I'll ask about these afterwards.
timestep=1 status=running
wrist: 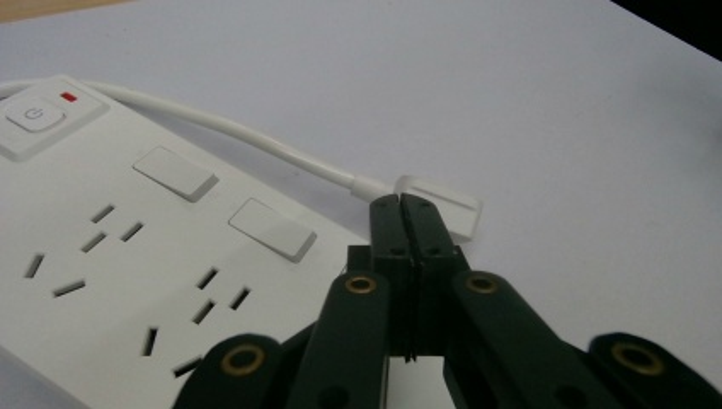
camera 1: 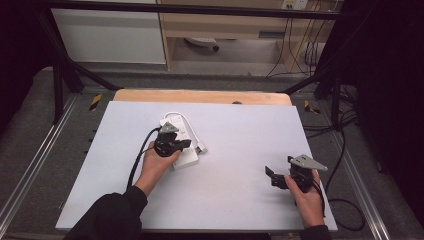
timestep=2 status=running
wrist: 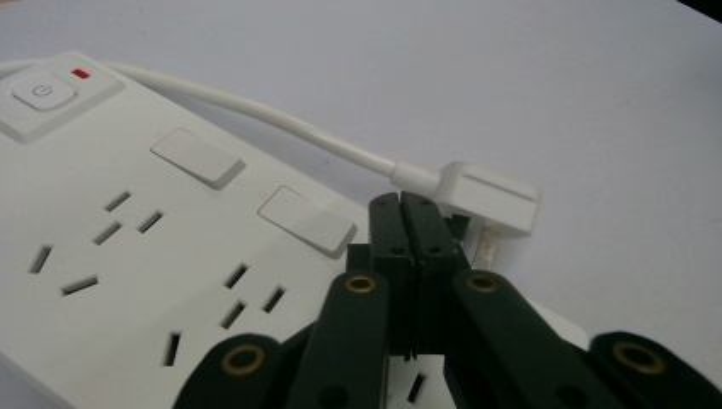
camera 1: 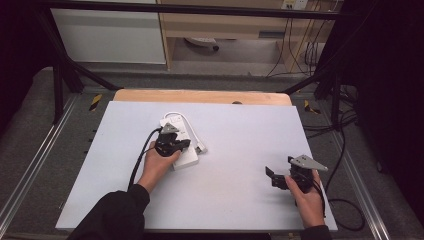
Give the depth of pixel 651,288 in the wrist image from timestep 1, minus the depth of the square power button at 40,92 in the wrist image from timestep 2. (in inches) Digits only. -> 2.2
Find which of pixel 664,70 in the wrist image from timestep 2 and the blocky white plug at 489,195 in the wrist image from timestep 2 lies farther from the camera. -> pixel 664,70 in the wrist image from timestep 2
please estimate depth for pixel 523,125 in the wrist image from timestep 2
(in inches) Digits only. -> 8.1
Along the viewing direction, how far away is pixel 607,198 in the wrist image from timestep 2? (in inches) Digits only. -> 7.2
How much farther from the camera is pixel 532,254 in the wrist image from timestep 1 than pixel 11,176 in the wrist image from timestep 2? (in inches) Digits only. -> 2.8
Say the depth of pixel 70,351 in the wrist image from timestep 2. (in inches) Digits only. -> 3.4
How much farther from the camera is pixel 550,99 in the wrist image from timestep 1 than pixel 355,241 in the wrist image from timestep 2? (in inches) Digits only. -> 5.7
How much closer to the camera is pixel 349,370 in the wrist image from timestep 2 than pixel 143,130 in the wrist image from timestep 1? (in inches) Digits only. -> 3.9
